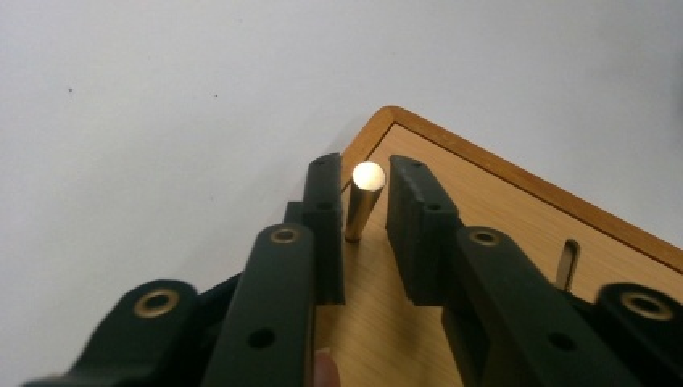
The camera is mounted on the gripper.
Estimate the distance from the camera to the wooden board located at (498, 210).

Depth: 12.4 centimeters.

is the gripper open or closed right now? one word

Open

Could you estimate how far the spot at pixel (353, 212) is from the camera?

It's roughly 8.7 centimeters from the lens.

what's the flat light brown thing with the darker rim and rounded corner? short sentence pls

It's a wooden board.

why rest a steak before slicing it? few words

so it keeps its juices

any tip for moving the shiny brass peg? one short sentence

Lift it straight up without tilting it.

How far is the spot at pixel (91, 66) from where the picture was taken?

That's 17.1 centimeters.

How much distance separates the camera from the upright brass peg located at (363, 200)?

Close to 8.0 centimeters.

